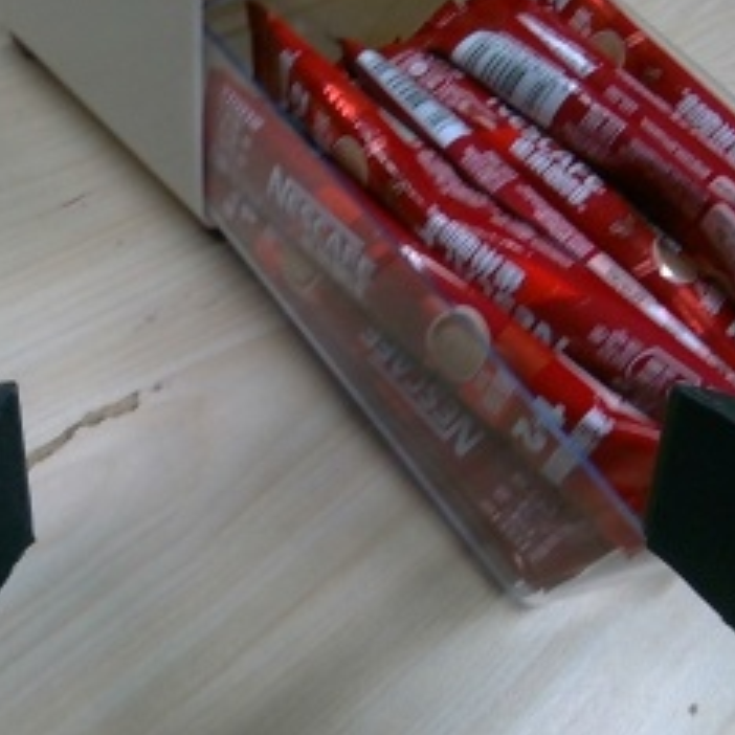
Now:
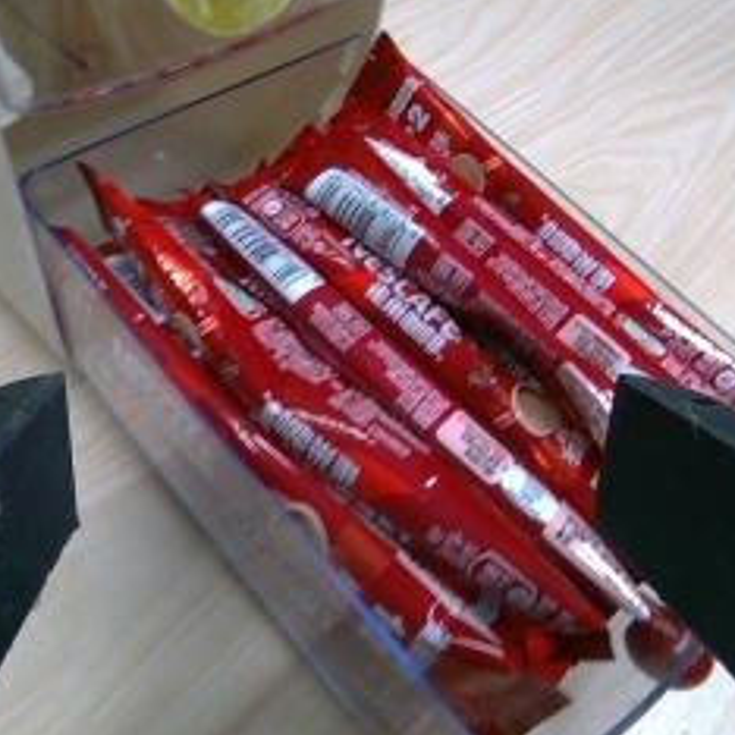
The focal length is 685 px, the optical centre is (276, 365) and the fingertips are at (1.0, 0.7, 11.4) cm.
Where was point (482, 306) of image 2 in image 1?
[632, 154]
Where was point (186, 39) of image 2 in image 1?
out of view
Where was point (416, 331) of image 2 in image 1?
[559, 183]
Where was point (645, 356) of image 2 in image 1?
out of view
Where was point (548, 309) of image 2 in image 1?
[692, 167]
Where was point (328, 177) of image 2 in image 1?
[476, 38]
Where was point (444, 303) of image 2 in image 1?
[588, 158]
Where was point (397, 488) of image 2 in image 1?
[562, 291]
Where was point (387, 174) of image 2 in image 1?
[533, 40]
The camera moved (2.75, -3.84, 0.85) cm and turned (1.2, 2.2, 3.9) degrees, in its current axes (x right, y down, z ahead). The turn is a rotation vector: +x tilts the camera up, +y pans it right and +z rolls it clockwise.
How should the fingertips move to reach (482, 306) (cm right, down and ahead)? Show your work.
In image 1: (632, 154)
Lens distortion: small
Without the rotation = (632, 154) rotated by (-1.2, -2.2, -3.9) degrees = (583, 151)
Disparity in y = 151 − 306 = -155 px
Pixels from centre = 151 − 365 = -214 px
Depth = (focal length × move down − pixels from centre × move ahead) / disparity = (685 × (-3.84) − (-214) × 0.85) / (-155) = (-2630.4 − (-181.9)) / (-155) = -2448.5 / (-155) = 15.8 cm
Right of the camera = (x − centre x) × depth / focal length = (482 − 276) × 15.8 / 685 = 4.8 cm
Down from the camera = (y − centre y) × depth / focal length = (306 − 365) × 15.8 / 685 = -1.4 cm
From the fingertips = (right, down, depth) − fingertips = (4.8, -1.4, 15.8) − (1.0, 0.7, 11.4) = (3.8, -2.1, 4.4) cm
Between the fingers? no
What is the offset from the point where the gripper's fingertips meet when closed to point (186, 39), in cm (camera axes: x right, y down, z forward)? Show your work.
In image 1: out of view, so can't triangulate
Depth ≈ 15.0 cm
Right of the camera = (x − centre x) × depth / focal length = (186 − 276) × 15.0 / 685 = -2.0 cm
Down from the camera = (y − centre y) × depth / focal length = (39 − 365) × 15.0 / 685 = -7.1 cm
From the fingertips = (right, down, depth) − fingertips = (-2.0, -7.1, 15.0) − (1.0, 0.7, 11.4) = (-3.0, -7.8, 3.6) cm
Between the fingers? no
